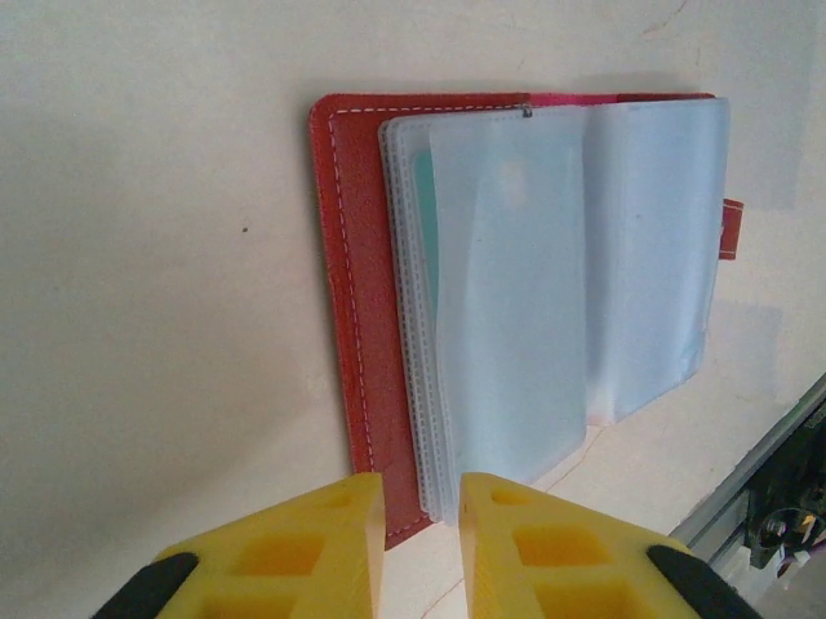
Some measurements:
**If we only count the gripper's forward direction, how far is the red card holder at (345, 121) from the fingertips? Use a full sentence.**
In the pointing direction, the distance still to close between the jaws and the red card holder at (345, 121) is 3.4 centimeters.

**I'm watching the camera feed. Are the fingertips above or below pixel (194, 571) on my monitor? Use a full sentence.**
The fingertips appear above pixel (194, 571) in the image.

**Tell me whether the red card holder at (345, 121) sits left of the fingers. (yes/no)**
Yes

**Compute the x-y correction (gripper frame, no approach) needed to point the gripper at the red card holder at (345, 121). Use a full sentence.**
The alignment correction needed for the red card holder at (345, 121) in the gripper's own frame is 1.5 centimeters to the left and 6.2 centimeters up.

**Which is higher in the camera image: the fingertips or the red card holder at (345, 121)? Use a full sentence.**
The red card holder at (345, 121) is higher in the camera image.

